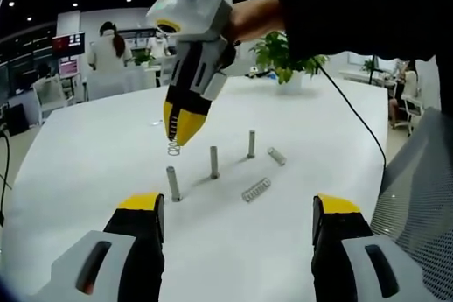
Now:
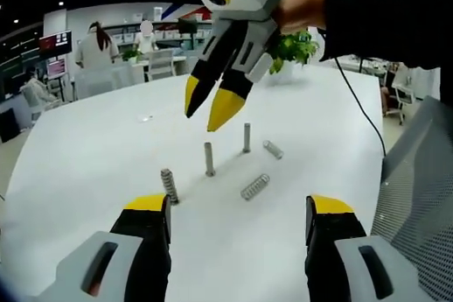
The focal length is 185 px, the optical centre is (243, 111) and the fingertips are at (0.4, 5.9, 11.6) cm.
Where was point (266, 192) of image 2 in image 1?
[267, 195]
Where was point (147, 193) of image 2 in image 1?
[144, 192]
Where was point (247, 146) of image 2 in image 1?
[251, 152]
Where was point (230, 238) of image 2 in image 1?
[229, 236]
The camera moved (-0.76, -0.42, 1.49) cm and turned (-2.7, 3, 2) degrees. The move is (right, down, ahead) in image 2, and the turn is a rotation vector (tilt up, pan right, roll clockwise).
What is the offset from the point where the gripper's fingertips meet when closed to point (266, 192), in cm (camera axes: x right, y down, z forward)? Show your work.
In image 1: (267, 195)
Lens distortion: small
Without the rotation = (267, 195) rotated by (2.7, -3, -2) degrees = (260, 184)
Disparity in y = 184 - 192 = -8 px, too small to triangulate
Depth by eye ≈ 25.3 cm
Right of the camera ≈ 3.5 cm
Down from the camera ≈ 11.8 cm
Offset = (right, down, depth) - fingertips = (3.5, 11.8, 25.3) - (0.4, 5.9, 11.6) = (3.1, 5.9, 13.7) cm
Between the fingers? no
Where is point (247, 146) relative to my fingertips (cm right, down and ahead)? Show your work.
In image 1: (251, 152)
Lens distortion: small
Without the rotation = (251, 152) rotated by (2.7, -3, -2) degrees = (243, 143)
Disparity in x = 243 - 247 = -4 px, too small to triangulate
Depth by eye ≈ 35.2 cm
Right of the camera = (x - centre x) * depth / focal length = (247 - 243) * 35.2 / 185 = 0.8 cm
Down from the camera = (y - centre y) * depth / focal length = (146 - 111) * 35.2 / 185 = 6.7 cm
Offset = (right, down, depth) - fingertips = (0.8, 6.7, 35.2) - (0.4, 5.9, 11.6) = (0.4, 0.8, 23.6) cm
Between the fingers? no
